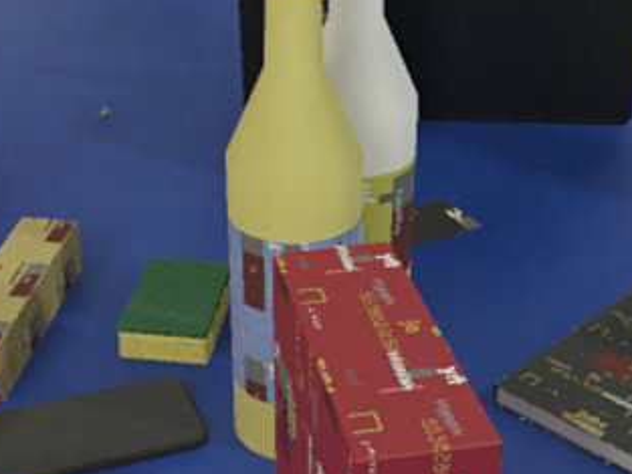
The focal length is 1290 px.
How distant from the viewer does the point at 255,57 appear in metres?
1.18

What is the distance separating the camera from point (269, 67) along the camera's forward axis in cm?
68.2

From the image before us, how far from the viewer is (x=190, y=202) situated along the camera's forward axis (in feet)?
3.49

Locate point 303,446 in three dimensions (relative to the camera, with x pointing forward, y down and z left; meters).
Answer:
(0.595, 0.096, 0.006)

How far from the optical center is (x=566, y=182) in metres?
1.10

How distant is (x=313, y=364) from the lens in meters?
0.55

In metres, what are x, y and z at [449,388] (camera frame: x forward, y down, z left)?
(0.531, 0.061, -0.054)

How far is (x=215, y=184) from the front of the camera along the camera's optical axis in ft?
3.59

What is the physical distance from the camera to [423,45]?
45.61 inches

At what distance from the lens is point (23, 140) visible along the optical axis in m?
1.17

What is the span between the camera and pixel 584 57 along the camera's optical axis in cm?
115.6
